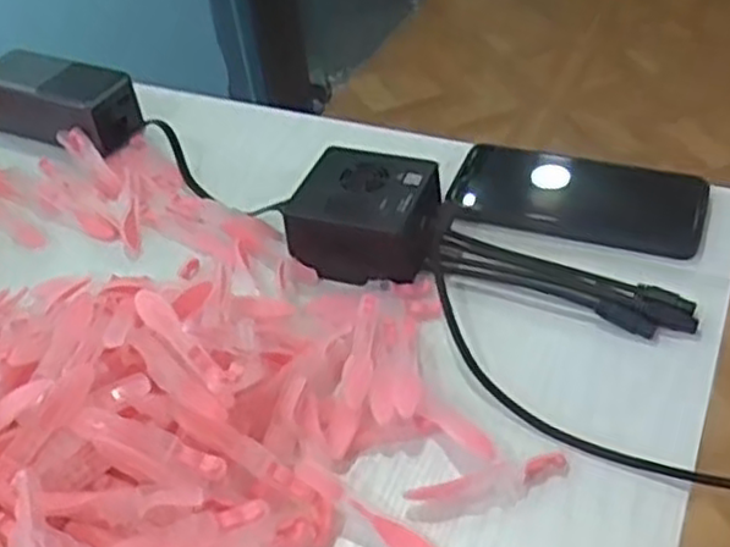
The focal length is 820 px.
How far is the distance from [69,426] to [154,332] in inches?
2.65

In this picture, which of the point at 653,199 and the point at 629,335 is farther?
the point at 653,199

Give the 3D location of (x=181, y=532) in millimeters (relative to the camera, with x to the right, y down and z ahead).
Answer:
(-77, 109, 349)

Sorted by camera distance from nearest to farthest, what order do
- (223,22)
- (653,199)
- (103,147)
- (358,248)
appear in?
1. (358,248)
2. (653,199)
3. (103,147)
4. (223,22)

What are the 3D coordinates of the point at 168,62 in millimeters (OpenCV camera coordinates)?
(-458, -491, 1900)

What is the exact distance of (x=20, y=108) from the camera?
2.114 ft

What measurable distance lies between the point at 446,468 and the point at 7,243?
13.69 inches

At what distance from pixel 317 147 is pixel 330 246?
0.15 metres

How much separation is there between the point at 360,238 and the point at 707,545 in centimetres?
91.2

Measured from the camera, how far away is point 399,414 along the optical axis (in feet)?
1.32

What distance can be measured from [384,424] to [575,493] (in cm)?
9.5

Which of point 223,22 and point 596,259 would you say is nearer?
point 596,259

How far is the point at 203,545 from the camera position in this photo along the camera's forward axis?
0.35 meters

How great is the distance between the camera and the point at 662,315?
45.0 cm

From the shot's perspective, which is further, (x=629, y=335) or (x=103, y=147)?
(x=103, y=147)

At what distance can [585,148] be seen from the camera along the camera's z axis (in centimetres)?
175.4

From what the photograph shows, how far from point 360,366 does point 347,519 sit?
0.08 metres

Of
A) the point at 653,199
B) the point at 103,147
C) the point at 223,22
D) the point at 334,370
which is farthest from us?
the point at 223,22

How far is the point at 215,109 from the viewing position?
670 mm

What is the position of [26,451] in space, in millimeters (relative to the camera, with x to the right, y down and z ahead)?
(-150, 79, 367)

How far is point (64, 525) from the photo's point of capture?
0.35 metres

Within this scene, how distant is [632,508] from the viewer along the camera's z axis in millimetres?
378

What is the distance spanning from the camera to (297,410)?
411 mm
